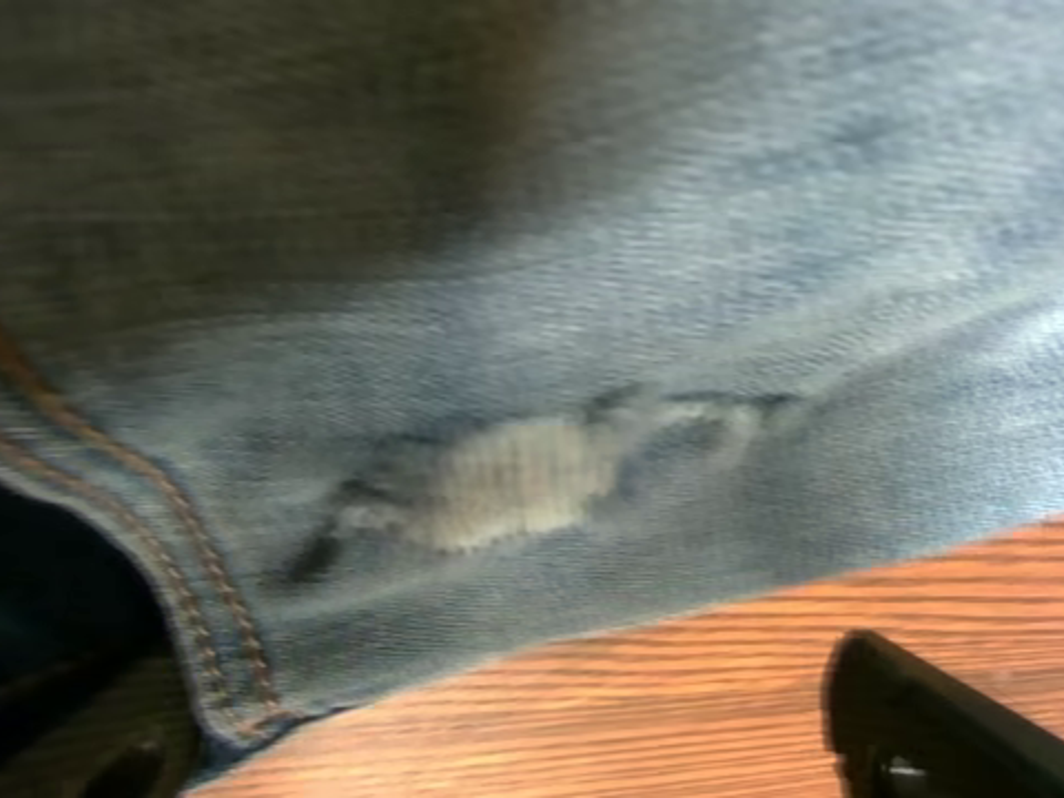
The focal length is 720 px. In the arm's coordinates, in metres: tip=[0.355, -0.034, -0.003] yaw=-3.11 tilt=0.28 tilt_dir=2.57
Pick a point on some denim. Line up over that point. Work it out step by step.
Denim: at (242, 242)
Going straight down, the gripper lands at: (493, 587)
Offset right in the picture ≈ -0.024 m
Offset up in the picture ≈ 0.053 m
Picture right, in the arm's axes = (cos(yaw), sin(yaw)) = (cos(-3.11), sin(-3.11)) = (-1.000, -0.032)
Picture up, in the arm's axes = (-sin(yaw), cos(yaw)) = (0.032, -1.000)
Move = offset right · picture right + offset up · picture up = -0.024 · (-1.000, -0.032) + 0.053 · (0.032, -1.000) = (0.026, -0.052) m
Target = tip + move = (0.355, -0.034) + (0.026, -0.052) = (0.381, -0.086) m
Distance to move = √(0.026² + (-0.052)²) = 0.058 m
Lined up already (within 0.02 m)? 0.058 ≥ 0.02, so no
